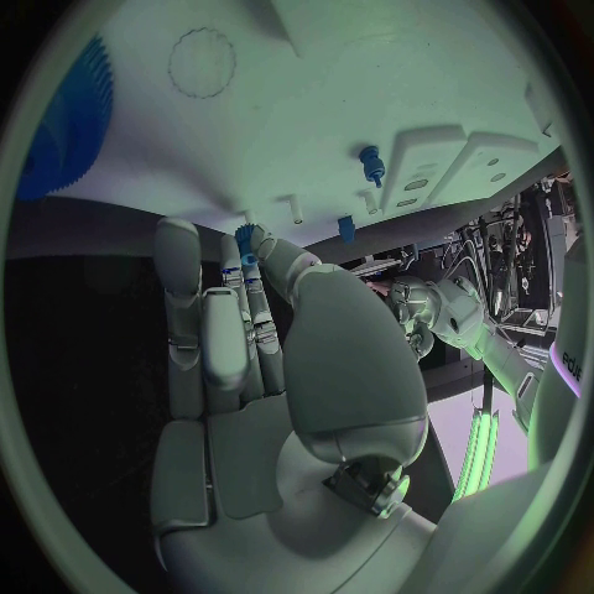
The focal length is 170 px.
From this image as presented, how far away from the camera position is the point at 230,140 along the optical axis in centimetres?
6.6

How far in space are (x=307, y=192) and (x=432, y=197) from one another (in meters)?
0.162

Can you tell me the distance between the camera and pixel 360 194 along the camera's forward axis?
0.147m

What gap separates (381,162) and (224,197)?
0.366 feet

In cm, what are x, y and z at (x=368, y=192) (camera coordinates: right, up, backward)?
(7.5, 8.3, -14.3)

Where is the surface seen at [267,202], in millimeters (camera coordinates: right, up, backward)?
(-21, 65, -133)

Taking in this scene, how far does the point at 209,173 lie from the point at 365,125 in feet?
0.306

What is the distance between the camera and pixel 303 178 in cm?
11.3

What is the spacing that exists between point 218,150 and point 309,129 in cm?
4.9

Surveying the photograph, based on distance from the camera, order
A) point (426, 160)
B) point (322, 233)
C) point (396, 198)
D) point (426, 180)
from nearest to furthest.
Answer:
point (426, 160) → point (426, 180) → point (396, 198) → point (322, 233)

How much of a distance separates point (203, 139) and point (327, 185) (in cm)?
9.8

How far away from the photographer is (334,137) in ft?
0.257

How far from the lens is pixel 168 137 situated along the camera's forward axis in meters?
0.050

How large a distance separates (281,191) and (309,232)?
0.358 ft

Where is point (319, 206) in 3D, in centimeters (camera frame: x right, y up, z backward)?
(2.8, 7.5, -16.0)

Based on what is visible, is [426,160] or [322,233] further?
[322,233]

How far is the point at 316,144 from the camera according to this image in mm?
82

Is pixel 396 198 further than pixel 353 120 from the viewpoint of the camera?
Yes

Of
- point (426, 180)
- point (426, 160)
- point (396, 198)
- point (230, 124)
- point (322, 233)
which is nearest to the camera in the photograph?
point (230, 124)

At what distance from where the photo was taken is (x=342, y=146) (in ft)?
0.280

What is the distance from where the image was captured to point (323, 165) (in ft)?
0.332

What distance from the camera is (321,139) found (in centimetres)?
7.8

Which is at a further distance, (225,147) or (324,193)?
(324,193)
